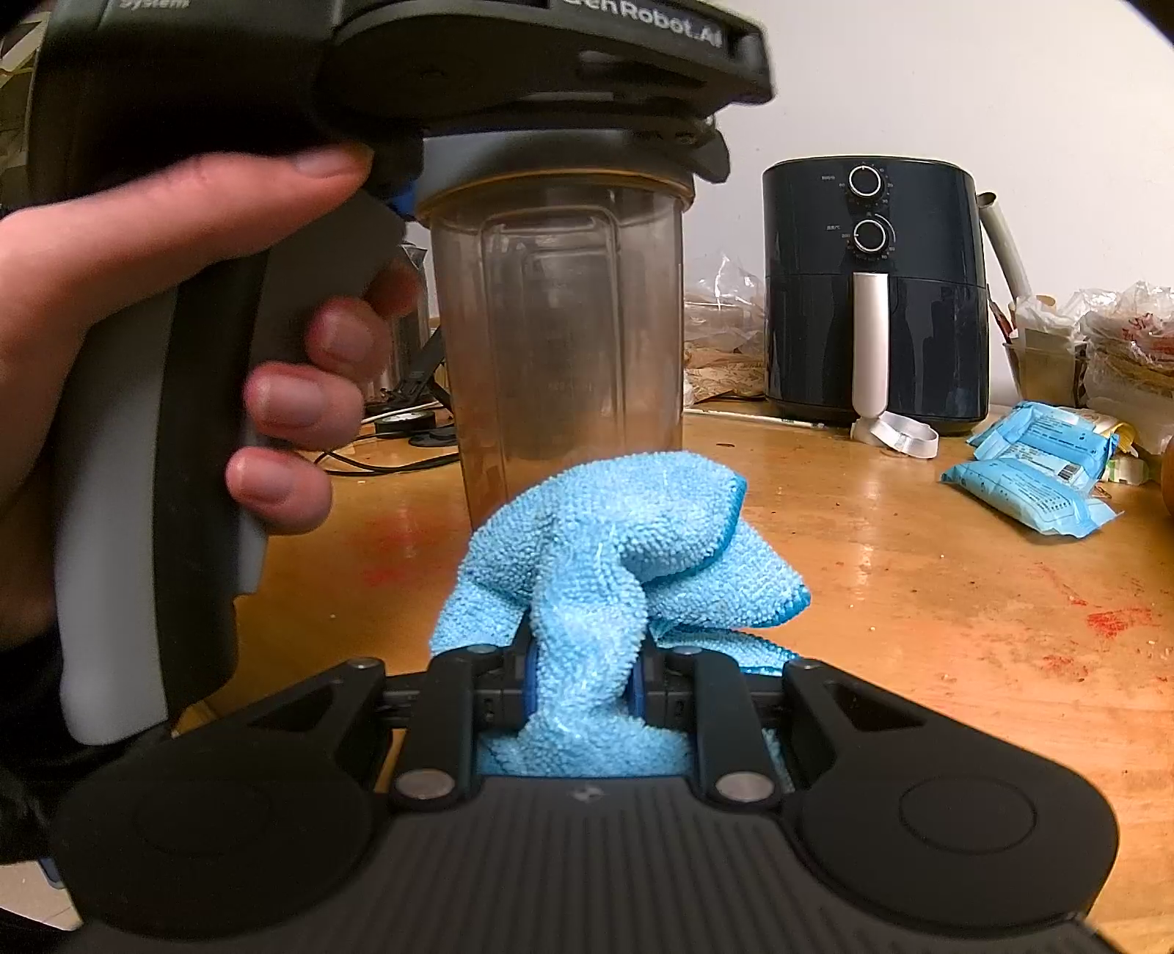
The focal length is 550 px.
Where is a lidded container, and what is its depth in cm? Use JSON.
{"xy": [558, 331], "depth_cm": 15.3}
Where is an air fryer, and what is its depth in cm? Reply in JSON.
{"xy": [874, 294], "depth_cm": 40.6}
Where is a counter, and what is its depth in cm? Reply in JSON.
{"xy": [918, 588], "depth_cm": 20.8}
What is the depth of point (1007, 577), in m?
0.20
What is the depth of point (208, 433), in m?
0.08
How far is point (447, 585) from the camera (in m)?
0.25
